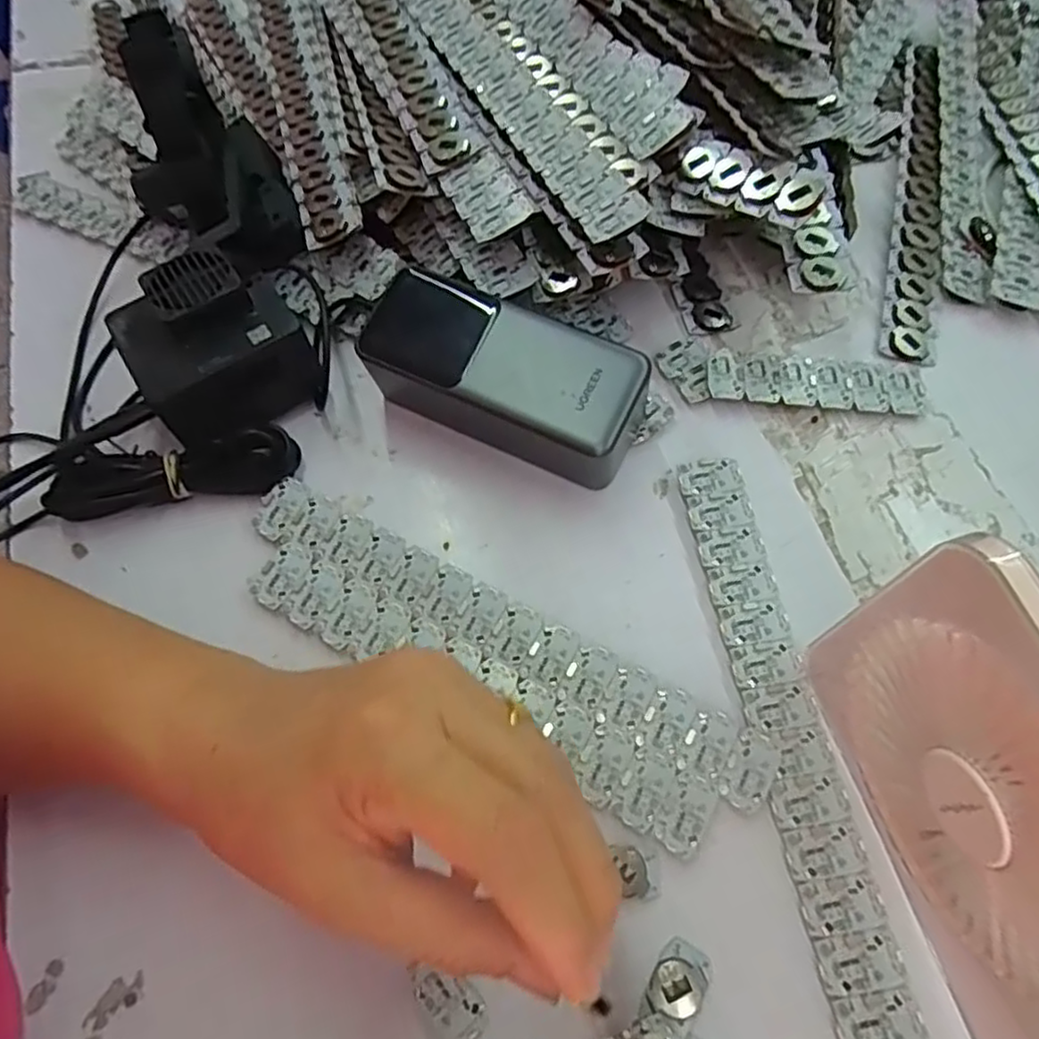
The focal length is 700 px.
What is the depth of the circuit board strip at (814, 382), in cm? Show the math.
Edges: (706, 374), (924, 392)
Physical size ≈ 11.1 cm
Size in the image = sqrt((924 - 706)^2 + (392 - 374)^2) = 219 px
Distance from the camera = focal length * physical size / size in the image = 700 * 11.1 / 219 = 35.5 cm
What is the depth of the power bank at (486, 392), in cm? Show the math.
Edges: (370, 315), (636, 430)
Physical size ≈ 13.6 cm
Size in the image = sqrt((636 - 370)^2 + (430 - 315)^2) = 290 px
Distance from the camera = focal length * physical size / size in the image = 700 * 13.6 / 290 = 32.8 cm
